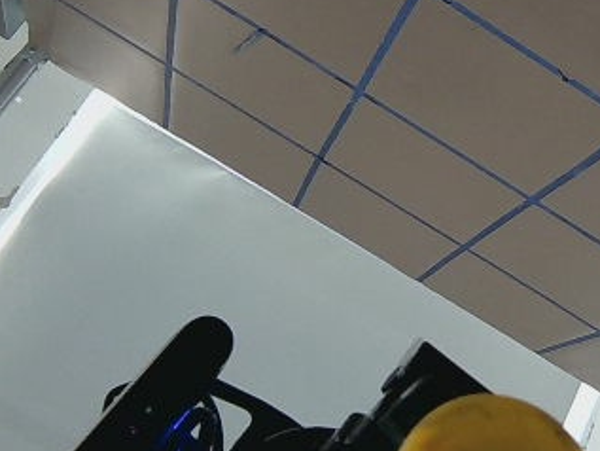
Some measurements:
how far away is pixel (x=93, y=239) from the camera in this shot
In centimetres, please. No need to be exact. 236cm
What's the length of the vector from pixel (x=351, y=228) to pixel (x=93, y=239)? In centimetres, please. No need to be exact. 114cm
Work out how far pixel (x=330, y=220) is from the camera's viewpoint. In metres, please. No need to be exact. 1.41m
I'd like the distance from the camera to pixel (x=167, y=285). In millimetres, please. 2335mm
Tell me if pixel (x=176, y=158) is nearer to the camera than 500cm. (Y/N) Y
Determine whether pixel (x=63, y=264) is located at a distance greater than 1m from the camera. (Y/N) Y
